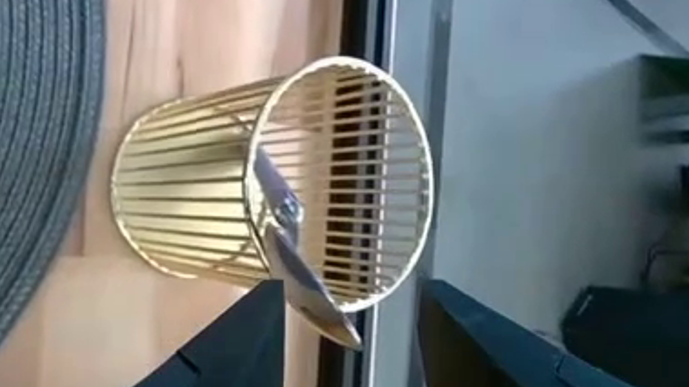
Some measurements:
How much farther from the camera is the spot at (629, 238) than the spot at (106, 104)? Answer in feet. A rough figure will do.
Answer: 7 feet
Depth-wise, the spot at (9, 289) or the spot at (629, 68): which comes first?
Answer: The spot at (9, 289)
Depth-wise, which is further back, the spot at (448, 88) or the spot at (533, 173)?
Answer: The spot at (533, 173)
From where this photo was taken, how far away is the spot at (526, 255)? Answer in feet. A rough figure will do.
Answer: 7 feet
